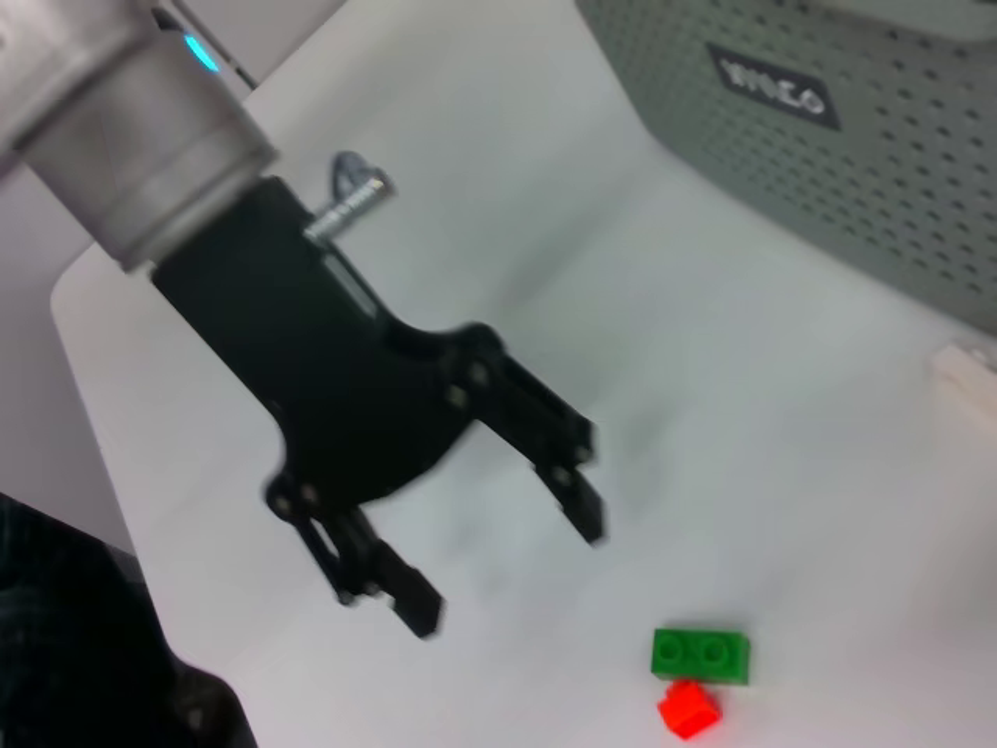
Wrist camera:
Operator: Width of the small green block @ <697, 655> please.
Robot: That'd be about 1.6 cm.
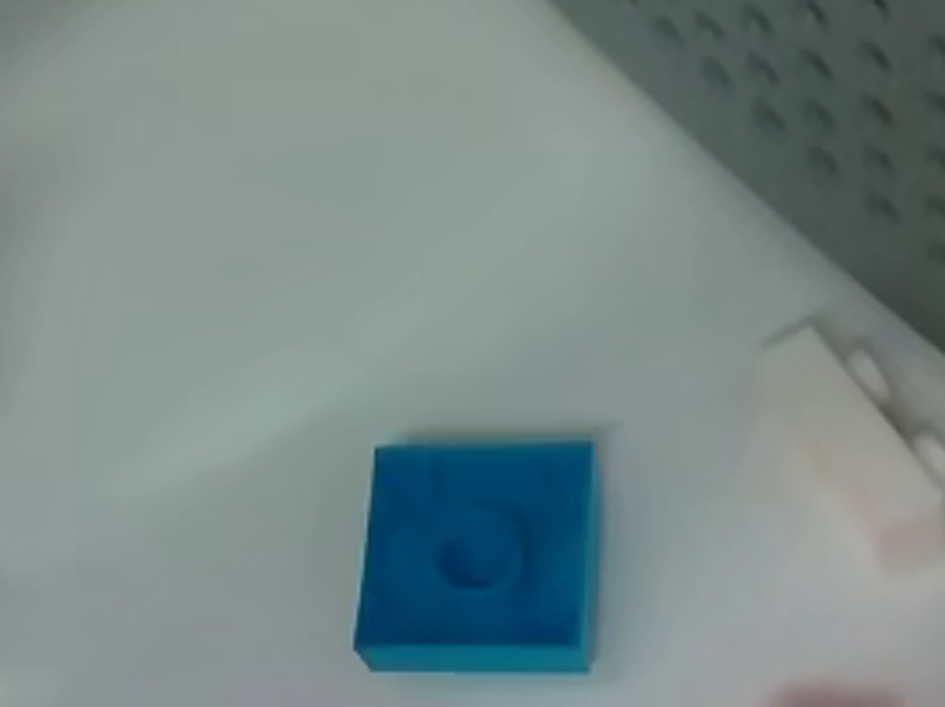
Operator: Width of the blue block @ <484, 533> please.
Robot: That'd be about 3.3 cm.
